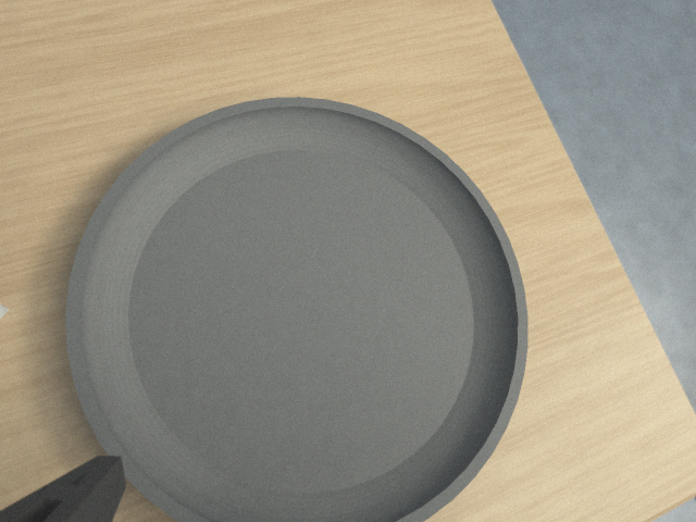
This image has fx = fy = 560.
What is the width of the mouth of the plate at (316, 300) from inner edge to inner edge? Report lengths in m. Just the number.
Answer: 0.130
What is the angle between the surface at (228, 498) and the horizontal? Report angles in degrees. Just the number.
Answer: 29
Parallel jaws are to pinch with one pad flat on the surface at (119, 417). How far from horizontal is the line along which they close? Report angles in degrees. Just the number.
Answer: 50
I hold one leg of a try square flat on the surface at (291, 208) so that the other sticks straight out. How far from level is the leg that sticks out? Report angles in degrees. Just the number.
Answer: 90
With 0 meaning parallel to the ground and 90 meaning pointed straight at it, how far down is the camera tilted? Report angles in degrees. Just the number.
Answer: 69
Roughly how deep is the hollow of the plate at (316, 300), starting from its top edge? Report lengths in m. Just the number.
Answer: 0.009
